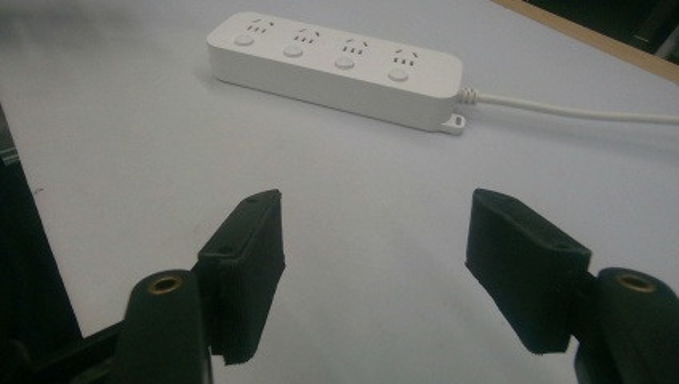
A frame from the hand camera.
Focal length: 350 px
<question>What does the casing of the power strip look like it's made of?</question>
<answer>It looks like it's made of smooth, hard plastic.</answer>
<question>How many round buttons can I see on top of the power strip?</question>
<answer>There are four round buttons on it.</answer>
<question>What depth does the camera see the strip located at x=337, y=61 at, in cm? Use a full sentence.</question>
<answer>The strip located at x=337, y=61 sits 26.3 centimeters from the camera.</answer>
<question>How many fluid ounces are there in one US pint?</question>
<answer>16 fluid ounces</answer>
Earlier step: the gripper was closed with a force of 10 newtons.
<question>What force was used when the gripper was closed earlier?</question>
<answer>10 newtons</answer>
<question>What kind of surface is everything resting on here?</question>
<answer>It's a plain, pale tabletop that looks white or light grey.</answer>
